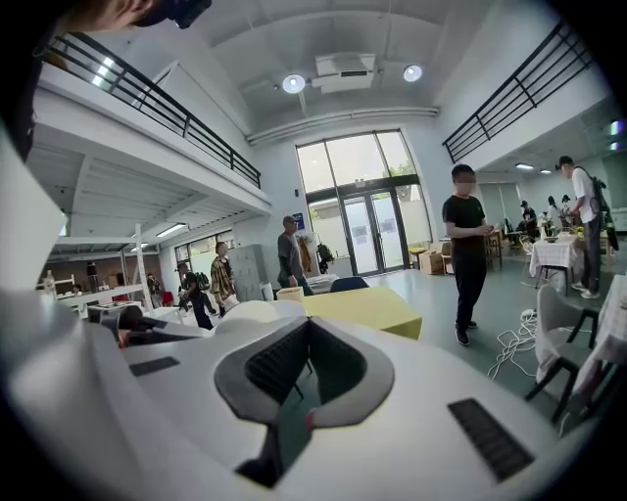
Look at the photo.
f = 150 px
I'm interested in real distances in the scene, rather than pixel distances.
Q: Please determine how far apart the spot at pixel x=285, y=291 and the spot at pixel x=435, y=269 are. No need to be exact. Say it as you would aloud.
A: Three hundred forty-three centimetres.
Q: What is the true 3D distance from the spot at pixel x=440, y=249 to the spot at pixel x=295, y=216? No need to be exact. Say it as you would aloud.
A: Three hundred seventy-six centimetres.
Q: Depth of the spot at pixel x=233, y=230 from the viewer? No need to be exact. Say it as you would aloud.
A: Four hundred twenty-three centimetres.
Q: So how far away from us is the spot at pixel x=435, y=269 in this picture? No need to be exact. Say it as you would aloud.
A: Two hundred seventy-nine centimetres.
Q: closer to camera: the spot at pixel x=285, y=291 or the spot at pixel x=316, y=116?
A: The spot at pixel x=285, y=291.
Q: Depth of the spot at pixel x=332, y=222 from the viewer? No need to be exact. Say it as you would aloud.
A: Four hundred fourteen centimetres.
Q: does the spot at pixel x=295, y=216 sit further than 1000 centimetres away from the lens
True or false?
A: False.
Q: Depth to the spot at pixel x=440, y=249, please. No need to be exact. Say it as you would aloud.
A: Two hundred eighty-three centimetres.
